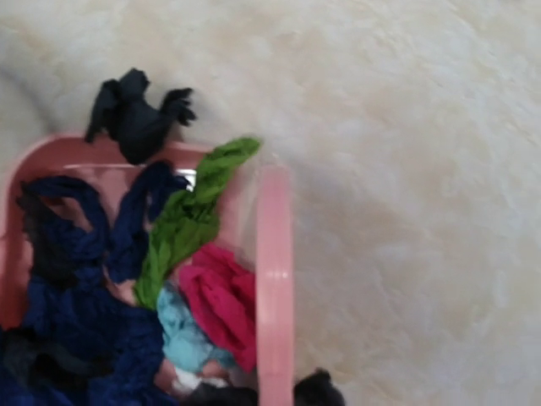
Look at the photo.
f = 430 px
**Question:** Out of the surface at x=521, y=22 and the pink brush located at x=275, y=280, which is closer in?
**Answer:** the pink brush located at x=275, y=280

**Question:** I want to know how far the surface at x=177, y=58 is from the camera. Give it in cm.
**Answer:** Roughly 25.5cm from the viewpoint.

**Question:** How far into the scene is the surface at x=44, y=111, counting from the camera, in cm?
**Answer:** The surface at x=44, y=111 sits about 23.2cm away.

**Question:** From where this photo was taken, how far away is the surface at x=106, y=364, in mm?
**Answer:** The surface at x=106, y=364 sits about 193mm away.

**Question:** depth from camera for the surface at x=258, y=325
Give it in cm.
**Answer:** The depth is 11.1cm.

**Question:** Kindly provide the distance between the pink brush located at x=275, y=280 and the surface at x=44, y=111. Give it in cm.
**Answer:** About 19.3cm, straight-line.

